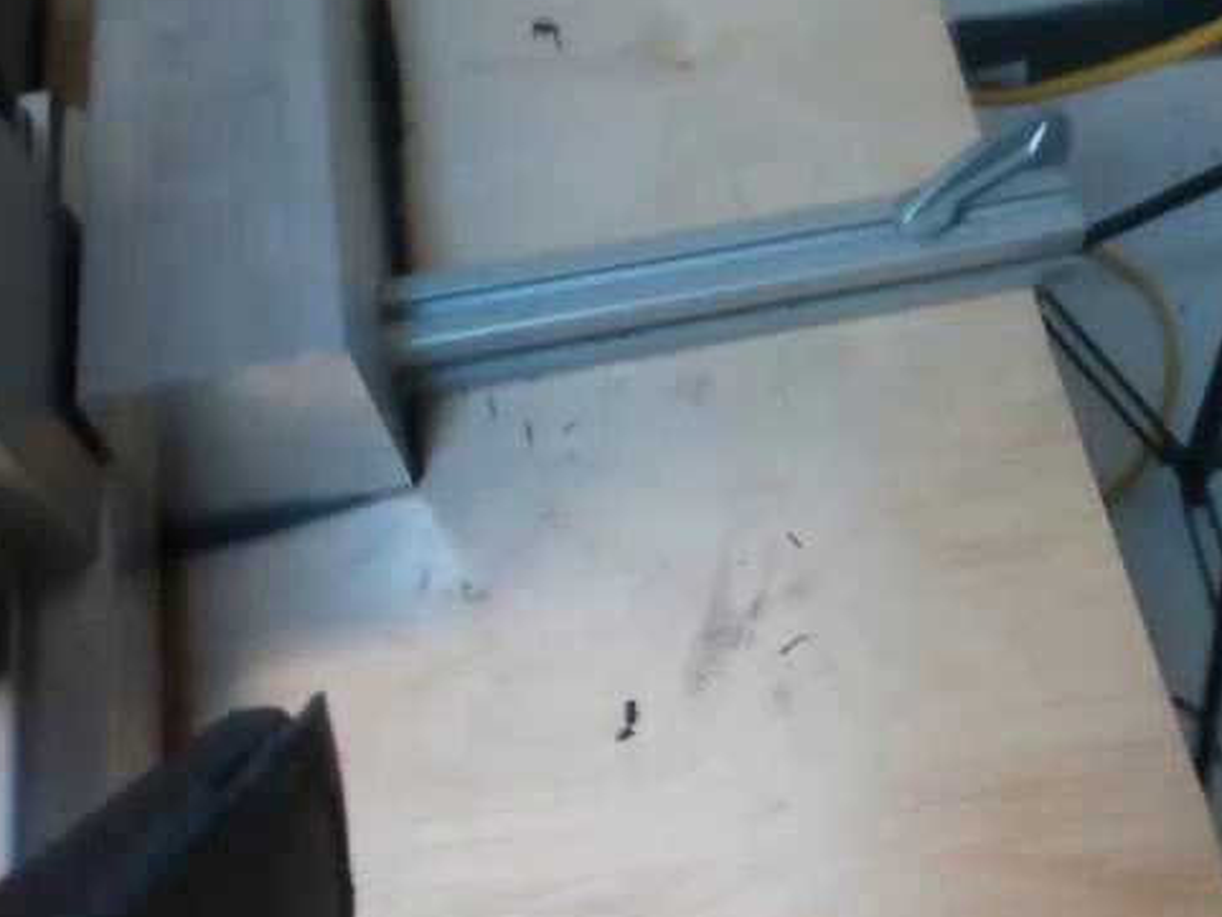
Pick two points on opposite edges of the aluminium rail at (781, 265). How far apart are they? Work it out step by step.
Real size ≈ 23.4 cm
Opposite edges: (408, 367), (1067, 188)
Size in the image = √((1067 - 408)² + (367 - 188)²) = 683 px
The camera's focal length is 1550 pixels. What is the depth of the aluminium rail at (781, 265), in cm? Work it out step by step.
Depth = focal length × real size / size in the image = 1550 × 23.4 / 683 = 53.1 cm
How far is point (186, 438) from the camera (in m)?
0.461
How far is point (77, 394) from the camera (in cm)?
43.3
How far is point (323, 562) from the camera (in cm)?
50.0
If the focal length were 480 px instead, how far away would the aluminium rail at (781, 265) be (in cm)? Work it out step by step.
Depth = focal length × real size / size in the image = 480 × 23.4 / 683 = 16.4 cm
